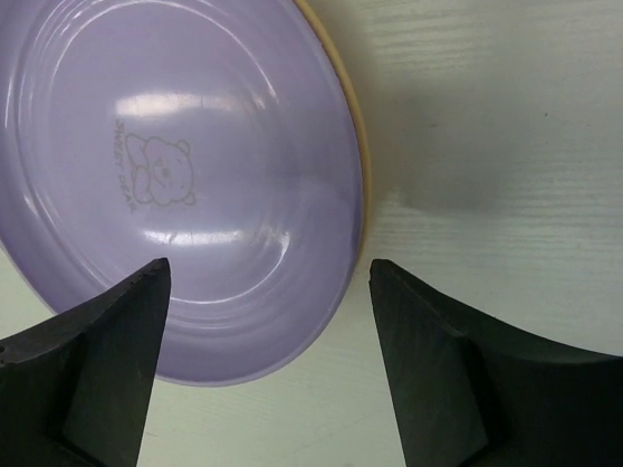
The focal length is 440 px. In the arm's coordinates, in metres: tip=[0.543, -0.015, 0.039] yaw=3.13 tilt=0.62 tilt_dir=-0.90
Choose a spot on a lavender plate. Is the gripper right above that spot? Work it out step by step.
Lavender plate: at (154, 97)
Spot straight below the gripper: (303, 229)
Offset right in the picture ≈ -0.069 m
Offset up in the picture ≈ 0.050 m
Picture right, in the arm's axes = (cos(yaw), sin(yaw)) = (cos(3.13), sin(3.13)) = (-1.000, 0.012)
Picture up, in the arm's axes = (-sin(yaw), cos(yaw)) = (-0.012, -1.000)
Move = offset right * picture right + offset up * picture up = -0.069 * (-1.000, 0.012) + 0.050 * (-0.012, -1.000) = (0.068, -0.051) m
Target = tip + move = (0.543, -0.015) + (0.068, -0.051) = (0.611, -0.066) m
Length of the move = sqrt(0.068^2 + (-0.051)^2) = 0.085 m
Lined up (within 0.02 m)? 0.085 >= 0.02, so no
